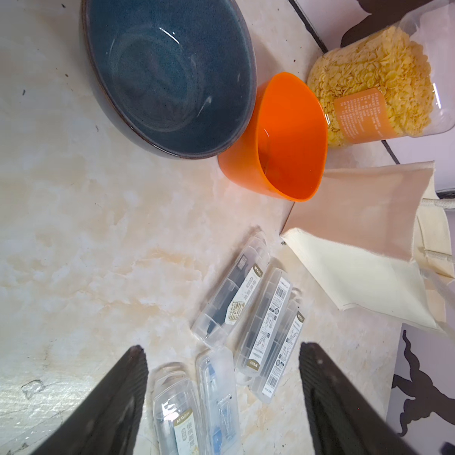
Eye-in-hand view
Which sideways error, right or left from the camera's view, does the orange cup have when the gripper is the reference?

Right.

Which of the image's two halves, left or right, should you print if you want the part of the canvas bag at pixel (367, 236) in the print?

Right.

